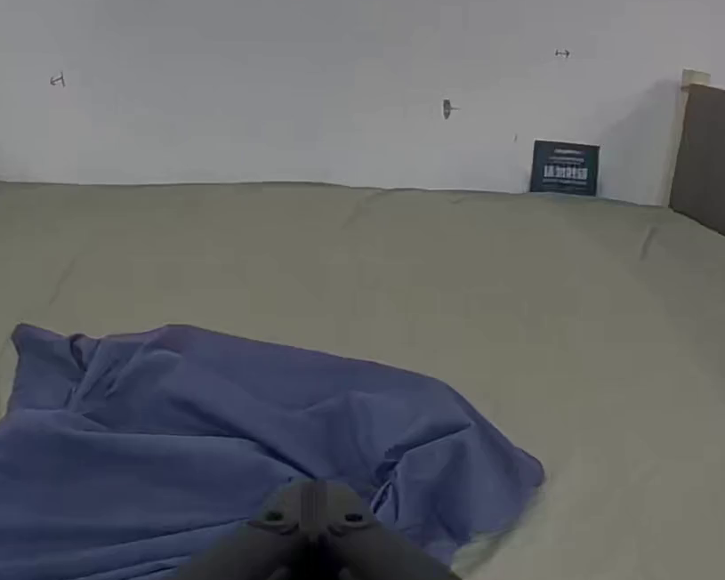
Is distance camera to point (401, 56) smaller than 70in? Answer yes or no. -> yes
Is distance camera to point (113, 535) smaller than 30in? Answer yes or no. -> yes
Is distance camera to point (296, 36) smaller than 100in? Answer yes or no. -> yes
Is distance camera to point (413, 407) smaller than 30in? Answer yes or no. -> yes
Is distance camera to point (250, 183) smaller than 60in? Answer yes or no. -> yes
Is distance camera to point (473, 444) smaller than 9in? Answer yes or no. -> no
